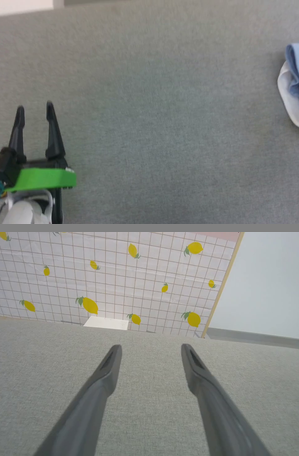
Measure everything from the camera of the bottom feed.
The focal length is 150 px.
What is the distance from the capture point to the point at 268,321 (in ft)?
3.680

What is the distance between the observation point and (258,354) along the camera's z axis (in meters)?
0.363

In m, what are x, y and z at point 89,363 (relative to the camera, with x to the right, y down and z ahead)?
(-0.097, 0.032, 0.245)

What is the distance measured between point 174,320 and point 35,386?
785mm

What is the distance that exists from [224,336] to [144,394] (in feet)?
3.756

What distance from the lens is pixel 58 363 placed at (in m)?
0.234

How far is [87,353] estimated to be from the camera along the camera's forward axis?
267 mm

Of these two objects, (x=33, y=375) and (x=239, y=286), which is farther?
(x=239, y=286)

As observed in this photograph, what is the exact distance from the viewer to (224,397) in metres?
0.066

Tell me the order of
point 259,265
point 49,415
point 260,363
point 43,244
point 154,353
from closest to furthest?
point 49,415 < point 154,353 < point 260,363 < point 43,244 < point 259,265

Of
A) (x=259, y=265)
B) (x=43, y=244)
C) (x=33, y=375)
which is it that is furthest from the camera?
(x=259, y=265)

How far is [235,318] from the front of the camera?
1.095 meters

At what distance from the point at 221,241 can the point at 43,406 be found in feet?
2.836

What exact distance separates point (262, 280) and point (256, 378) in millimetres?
963

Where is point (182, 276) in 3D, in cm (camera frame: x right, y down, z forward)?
(16.4, -34.1, 75.2)

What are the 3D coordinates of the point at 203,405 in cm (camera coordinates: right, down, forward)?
(2.5, 2.9, 7.2)

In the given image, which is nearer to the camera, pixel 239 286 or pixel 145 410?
pixel 145 410

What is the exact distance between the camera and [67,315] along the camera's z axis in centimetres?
85.0

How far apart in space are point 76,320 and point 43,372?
0.730 meters

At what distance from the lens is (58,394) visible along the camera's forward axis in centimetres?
19.1

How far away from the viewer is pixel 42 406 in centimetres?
17.5

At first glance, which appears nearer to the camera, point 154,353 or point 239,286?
point 154,353

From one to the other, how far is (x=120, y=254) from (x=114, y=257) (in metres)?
0.031
